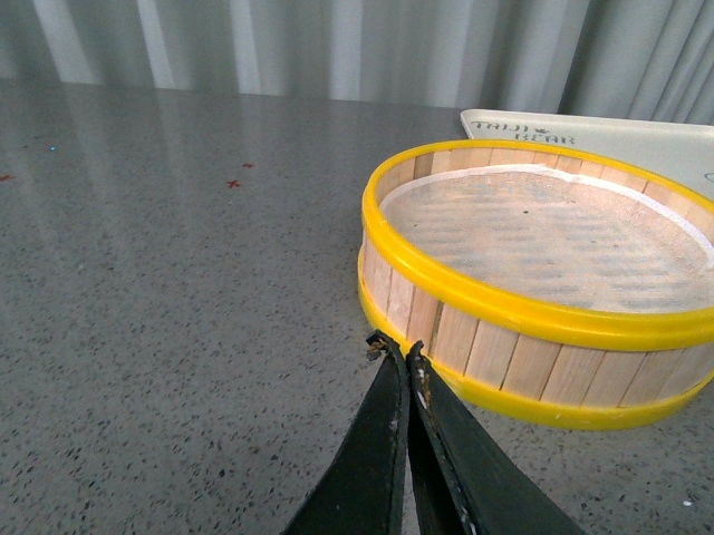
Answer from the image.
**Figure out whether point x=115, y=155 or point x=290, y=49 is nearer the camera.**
Point x=115, y=155.

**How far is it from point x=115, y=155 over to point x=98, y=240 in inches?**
About 7.5 inches.

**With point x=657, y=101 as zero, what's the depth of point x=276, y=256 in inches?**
About -13.6 inches.

